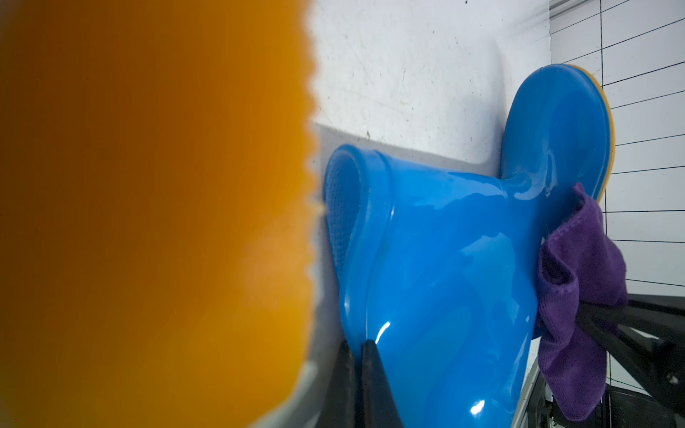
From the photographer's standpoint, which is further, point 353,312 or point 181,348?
point 353,312

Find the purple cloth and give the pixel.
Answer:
[578, 278]

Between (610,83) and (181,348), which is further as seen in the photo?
(610,83)

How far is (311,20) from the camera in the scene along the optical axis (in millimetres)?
84

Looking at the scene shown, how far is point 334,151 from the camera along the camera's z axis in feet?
0.291

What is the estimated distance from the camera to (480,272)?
0.439ft

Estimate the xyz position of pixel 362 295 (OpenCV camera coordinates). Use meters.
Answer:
(0.005, 0.028, 0.087)

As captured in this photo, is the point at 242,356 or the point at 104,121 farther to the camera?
the point at 242,356

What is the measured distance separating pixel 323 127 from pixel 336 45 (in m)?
0.031

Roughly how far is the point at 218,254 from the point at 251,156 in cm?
2.8

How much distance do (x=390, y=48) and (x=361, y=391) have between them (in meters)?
0.135

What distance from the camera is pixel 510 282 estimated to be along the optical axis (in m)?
0.150

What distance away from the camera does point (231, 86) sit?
6.6 cm

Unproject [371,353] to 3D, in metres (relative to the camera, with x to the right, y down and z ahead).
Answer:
(0.008, 0.045, 0.083)

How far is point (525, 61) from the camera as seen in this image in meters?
0.371

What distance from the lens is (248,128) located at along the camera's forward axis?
0.230 ft

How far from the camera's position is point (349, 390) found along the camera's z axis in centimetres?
6.9

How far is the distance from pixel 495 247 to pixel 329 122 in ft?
0.395
